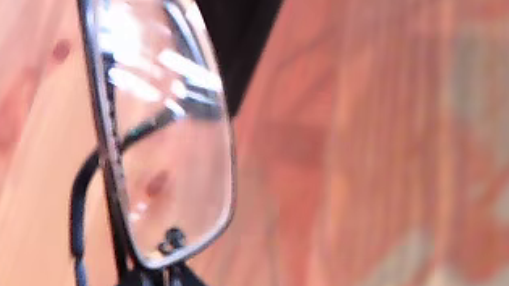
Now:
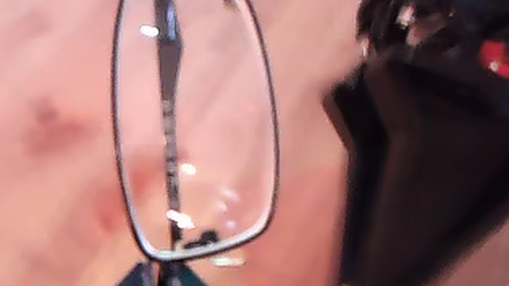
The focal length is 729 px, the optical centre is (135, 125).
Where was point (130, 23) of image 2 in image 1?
moved
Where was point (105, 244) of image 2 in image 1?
[6, 171]
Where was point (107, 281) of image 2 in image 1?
[16, 213]
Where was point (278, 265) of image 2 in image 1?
hidden
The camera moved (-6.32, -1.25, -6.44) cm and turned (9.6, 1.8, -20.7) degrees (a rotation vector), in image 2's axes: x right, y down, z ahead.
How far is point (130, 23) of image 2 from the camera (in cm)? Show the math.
In image 1: it moved, so can't triangulate
Depth by eye ≈ 12.6 cm
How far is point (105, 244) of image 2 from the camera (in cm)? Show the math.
In image 1: (6, 171)
Lens distortion: small
Corrected for the turn = (6, 171) rotated by (-9.6, -1.8, 20.7) degrees = (-50, 239)
Parallax in x = -50 - 105 = -155 px
Pixels from centre = -50 - 135 = -185 px
Depth = (focal length * move right - pixels from centre * move ahead) / parallax = (729 * (-6.32) - (-185) * (-6.44)) / (-155) = (-4607.28 - 1191.4) / (-155) = -5798.68 / (-155) = 37.4 cm
